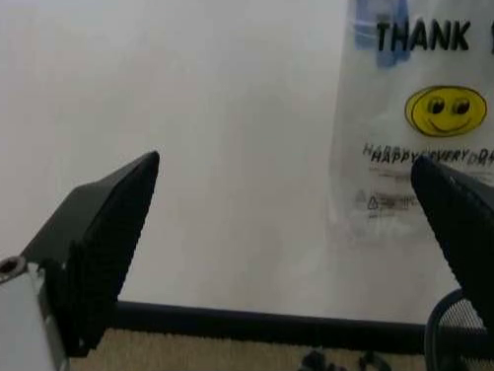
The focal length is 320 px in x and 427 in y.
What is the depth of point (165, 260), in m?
0.57
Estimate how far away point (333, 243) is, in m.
0.55
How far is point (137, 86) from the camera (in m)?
0.49
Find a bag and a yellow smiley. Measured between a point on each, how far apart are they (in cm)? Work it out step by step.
Bag: at (458, 76), depth ≈ 46.0 cm
Yellow smiley: at (443, 111), depth ≈ 47.6 cm
Offset across the image ≈ 3.8 cm
Depth offset = 47.6 − 46.0 = 1.6 cm
Distance = √(offset across the image² + depth offset²) = √(3.8² + 1.6²) = 4.1 cm
